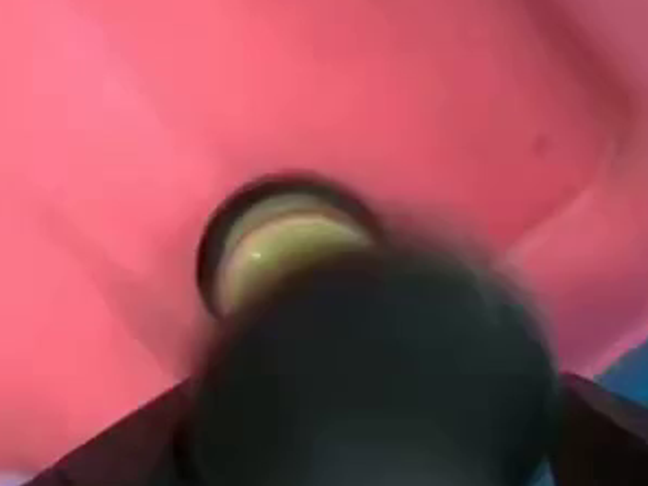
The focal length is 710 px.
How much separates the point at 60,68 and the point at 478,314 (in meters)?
0.140

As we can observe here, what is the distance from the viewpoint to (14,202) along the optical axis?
0.611 feet

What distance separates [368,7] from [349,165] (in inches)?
1.53

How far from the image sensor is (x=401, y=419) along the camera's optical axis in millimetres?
85

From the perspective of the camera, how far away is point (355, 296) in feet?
0.273

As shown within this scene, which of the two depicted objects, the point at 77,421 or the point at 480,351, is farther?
the point at 77,421

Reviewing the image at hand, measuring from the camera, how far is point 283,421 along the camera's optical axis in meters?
0.084

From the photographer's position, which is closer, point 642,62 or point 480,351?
point 480,351

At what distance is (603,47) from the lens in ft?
0.557

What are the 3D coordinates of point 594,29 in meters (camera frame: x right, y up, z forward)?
(0.064, 0.050, 0.169)

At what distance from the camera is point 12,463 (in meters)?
0.195

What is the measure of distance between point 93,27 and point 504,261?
0.394 ft

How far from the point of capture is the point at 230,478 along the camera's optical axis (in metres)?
0.084

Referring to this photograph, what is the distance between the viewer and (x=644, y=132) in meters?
0.170

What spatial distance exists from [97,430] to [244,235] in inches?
2.80

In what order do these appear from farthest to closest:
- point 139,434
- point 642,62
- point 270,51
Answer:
point 270,51 → point 642,62 → point 139,434

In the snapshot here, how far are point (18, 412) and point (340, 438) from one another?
14.0 centimetres

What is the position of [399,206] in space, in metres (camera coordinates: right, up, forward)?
(0.019, 0.009, 0.183)

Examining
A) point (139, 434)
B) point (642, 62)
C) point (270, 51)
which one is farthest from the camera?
point (270, 51)

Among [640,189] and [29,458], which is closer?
[640,189]

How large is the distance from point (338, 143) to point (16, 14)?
87 mm

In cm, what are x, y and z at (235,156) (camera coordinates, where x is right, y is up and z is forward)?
(-2.3, 2.2, 18.3)

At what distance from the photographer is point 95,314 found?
0.621ft
